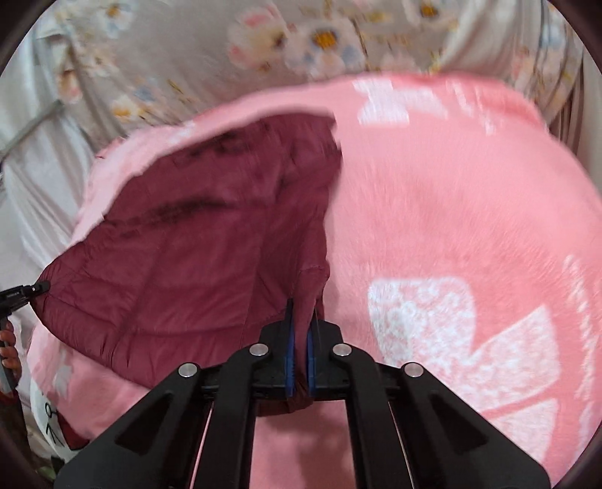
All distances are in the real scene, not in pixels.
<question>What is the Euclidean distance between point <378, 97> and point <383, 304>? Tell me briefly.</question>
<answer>49.6 centimetres</answer>
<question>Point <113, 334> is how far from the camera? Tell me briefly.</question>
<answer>Approximately 20.4 centimetres.</answer>
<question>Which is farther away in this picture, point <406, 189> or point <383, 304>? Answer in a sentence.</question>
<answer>It would be point <406, 189>.</answer>
